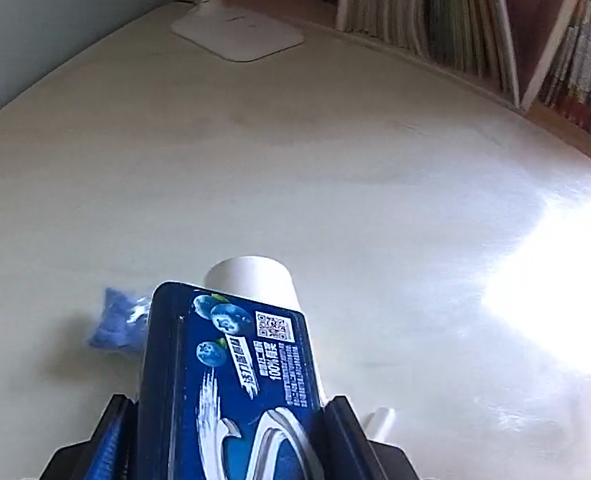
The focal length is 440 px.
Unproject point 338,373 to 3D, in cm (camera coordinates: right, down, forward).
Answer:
(2.7, 8.0, 25.9)

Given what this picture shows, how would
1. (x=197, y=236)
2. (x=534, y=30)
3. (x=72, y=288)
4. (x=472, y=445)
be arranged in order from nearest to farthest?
(x=472, y=445)
(x=72, y=288)
(x=197, y=236)
(x=534, y=30)

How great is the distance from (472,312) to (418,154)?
16.6cm

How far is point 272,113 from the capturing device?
414 millimetres

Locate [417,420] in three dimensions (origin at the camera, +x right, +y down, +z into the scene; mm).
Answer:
(77, 106, 246)

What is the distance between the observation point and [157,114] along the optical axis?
15.68 inches

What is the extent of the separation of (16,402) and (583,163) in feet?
2.014

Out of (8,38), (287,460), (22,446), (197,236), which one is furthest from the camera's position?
(8,38)

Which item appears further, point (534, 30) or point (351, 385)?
point (534, 30)

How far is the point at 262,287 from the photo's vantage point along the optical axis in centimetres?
22.2

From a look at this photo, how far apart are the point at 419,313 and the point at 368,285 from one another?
0.041m

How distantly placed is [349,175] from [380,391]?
0.185 m

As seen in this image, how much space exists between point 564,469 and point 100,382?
0.314m

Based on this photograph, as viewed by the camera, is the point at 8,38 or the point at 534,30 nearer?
the point at 8,38

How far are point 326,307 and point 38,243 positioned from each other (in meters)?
0.216

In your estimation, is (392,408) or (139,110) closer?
(392,408)

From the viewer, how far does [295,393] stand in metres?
0.113

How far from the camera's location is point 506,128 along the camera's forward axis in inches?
18.29

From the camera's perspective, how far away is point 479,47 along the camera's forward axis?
49.9cm

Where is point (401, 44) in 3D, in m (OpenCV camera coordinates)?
(0.147, -0.263, 0.542)

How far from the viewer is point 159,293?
12.3 cm

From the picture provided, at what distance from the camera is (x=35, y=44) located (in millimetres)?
419

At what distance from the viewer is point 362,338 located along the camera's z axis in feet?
0.907
